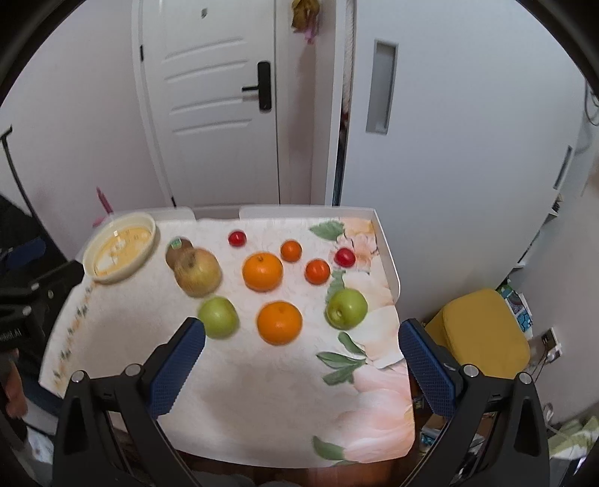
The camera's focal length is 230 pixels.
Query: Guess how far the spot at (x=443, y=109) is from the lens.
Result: 331 mm
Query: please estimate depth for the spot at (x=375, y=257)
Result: 389 mm
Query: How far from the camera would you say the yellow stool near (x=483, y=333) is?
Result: 575 mm
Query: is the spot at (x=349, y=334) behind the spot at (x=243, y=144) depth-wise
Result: no
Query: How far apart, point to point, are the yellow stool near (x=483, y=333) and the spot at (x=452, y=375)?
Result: 811 mm
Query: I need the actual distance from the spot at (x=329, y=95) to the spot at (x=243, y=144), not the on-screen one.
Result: 891 mm
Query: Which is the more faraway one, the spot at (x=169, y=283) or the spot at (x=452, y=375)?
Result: the spot at (x=169, y=283)
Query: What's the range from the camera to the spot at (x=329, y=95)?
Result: 379 mm
